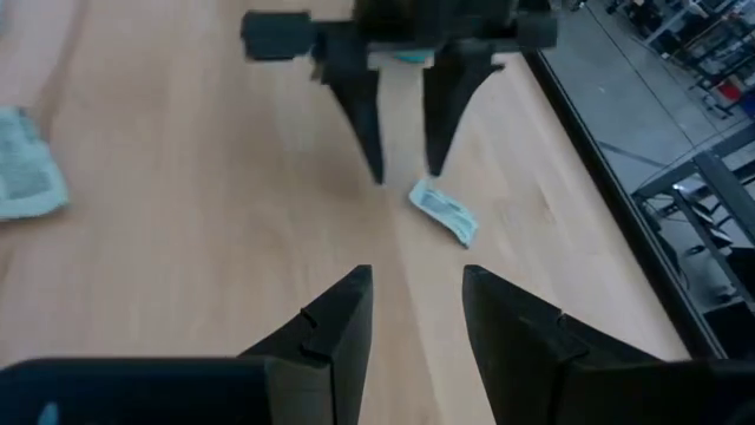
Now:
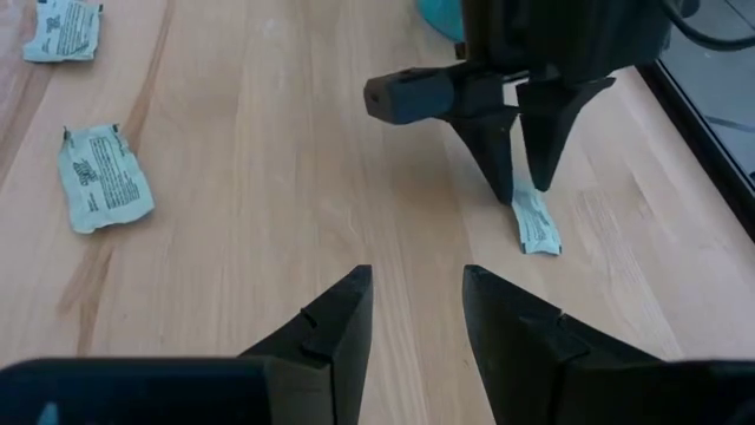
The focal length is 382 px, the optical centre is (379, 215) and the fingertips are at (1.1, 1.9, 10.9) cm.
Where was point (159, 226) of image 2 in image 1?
[73, 221]
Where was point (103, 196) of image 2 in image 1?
[4, 185]
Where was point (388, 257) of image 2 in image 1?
[322, 258]
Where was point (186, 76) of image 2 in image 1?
[107, 65]
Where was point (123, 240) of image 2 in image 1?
[28, 237]
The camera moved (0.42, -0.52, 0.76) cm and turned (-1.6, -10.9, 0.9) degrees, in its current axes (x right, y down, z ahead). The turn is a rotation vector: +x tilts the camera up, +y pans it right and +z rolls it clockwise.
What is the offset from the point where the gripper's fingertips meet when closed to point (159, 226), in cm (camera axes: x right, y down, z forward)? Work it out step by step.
In image 1: (73, 221)
Lens distortion: small, but the parallax is too slight for a reliable depth
Depth ≈ 17.9 cm
Right of the camera = (x - centre x) × depth / focal length = (159 - 379) × 17.9 / 382 = -10.3 cm
Down from the camera = (y - centre y) × depth / focal length = (226 - 215) × 17.9 / 382 = 0.5 cm
From the fingertips = (right, down, depth) - fingertips = (-10.3, 0.5, 17.9) - (1.1, 1.9, 10.9) = (-11.4, -1.4, 7.0) cm
If I closed now, would that point be between the fingertips? no
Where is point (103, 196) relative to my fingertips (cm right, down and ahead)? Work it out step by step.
In image 1: (4, 185)
Lens distortion: small
Corrected for the turn = (4, 185) rotated by (1.6, 10.9, -0.9) degrees = (124, 184)
Shift in x = 124 - 103 = 21 px
Pixels from centre = 124 - 379 = -255 px
Depth = (focal length × move right - pixels from centre × move ahead) / shift = (382 × 0.42 - (-255) × 0.76) / 21 = (160.44 - (-193.8)) / 21 = 354.24 / 21 = 16.9 cm
Right of the camera ≈ -12.4 cm
Down from the camera ≈ -0.8 cm
From the fingertips = (right, down, depth) - fingertips = (-12.4, -0.8, 16.9) - (1.1, 1.9, 10.9) = (-13.5, -2.7, 6.0) cm
If I closed now, would that point be between the fingertips? no
